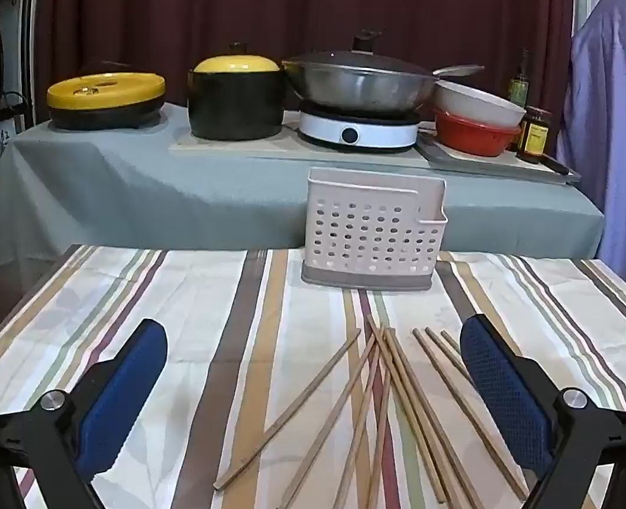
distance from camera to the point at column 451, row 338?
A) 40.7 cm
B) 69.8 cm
A)
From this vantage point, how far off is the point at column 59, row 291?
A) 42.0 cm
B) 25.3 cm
A)
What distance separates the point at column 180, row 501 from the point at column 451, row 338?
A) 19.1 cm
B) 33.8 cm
B)
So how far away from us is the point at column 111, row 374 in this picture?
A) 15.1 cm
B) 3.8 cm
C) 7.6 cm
C)
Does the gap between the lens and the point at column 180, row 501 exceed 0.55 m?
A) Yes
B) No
B)
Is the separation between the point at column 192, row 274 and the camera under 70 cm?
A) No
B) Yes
B)
